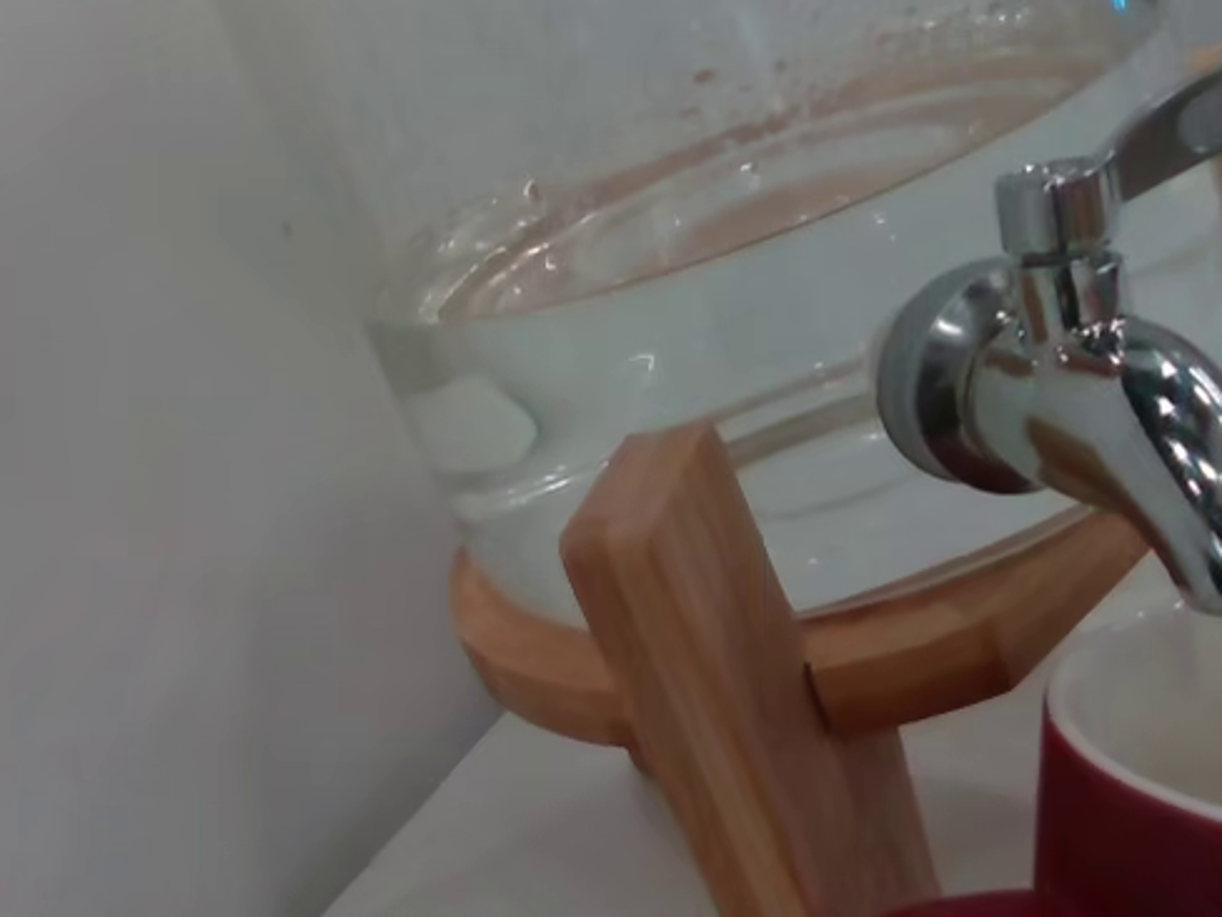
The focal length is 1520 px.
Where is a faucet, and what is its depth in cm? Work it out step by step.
Location: (1025, 382)
Edge pixels: (885, 335), (1180, 335)
Size in pixels = 1180 − 885 = 295 px
Actual size ≈ 3.9 cm
Distance = focal length × actual size ÷ size in pixels = 1520 × 3.9 ÷ 295 = 20.1 cm
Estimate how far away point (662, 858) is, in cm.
36.9
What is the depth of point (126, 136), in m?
0.40
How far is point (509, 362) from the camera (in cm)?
24.7
